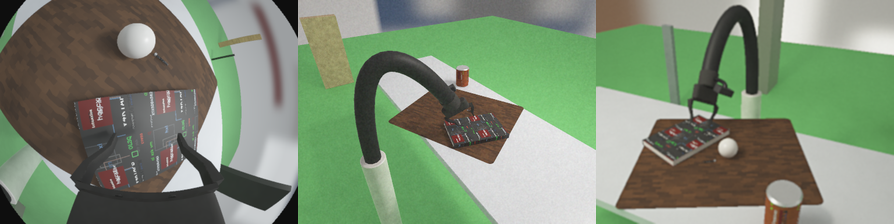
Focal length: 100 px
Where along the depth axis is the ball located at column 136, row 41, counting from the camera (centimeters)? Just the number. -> 10.6
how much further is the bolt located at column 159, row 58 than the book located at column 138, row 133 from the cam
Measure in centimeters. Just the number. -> 2.4
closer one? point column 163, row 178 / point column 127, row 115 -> point column 127, row 115
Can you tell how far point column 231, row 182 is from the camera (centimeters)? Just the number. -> 64.6
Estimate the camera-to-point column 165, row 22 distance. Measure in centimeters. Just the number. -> 18.3
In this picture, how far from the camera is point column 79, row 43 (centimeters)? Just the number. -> 11.0
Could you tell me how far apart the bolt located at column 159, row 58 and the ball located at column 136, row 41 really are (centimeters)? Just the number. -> 8.1
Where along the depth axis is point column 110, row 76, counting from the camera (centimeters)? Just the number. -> 14.4
